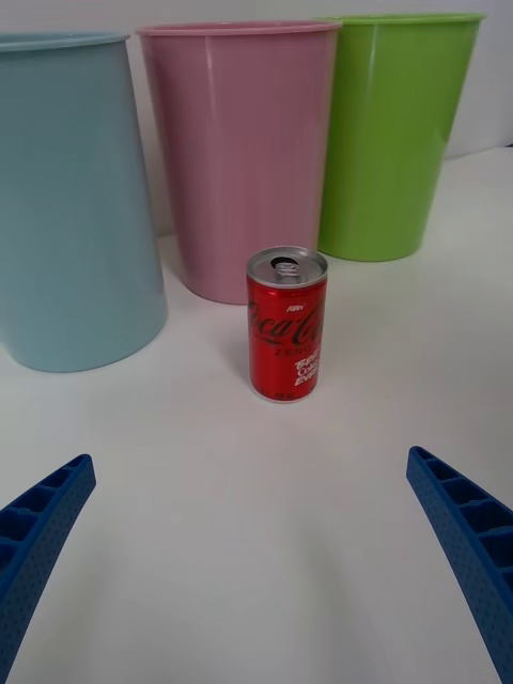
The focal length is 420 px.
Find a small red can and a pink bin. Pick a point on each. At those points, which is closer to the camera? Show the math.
Small red can: at (285, 297), depth: about 25.2 cm
Pink bin: at (243, 134), depth: about 31.3 cm
Compare the depths: 25.2 < 31.3
Answer: small red can
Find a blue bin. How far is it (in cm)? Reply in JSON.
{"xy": [79, 262], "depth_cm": 28.8}
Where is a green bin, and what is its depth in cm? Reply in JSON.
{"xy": [395, 98], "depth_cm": 36.8}
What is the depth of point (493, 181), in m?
0.65
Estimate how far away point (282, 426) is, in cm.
28.9
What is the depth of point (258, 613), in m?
0.20
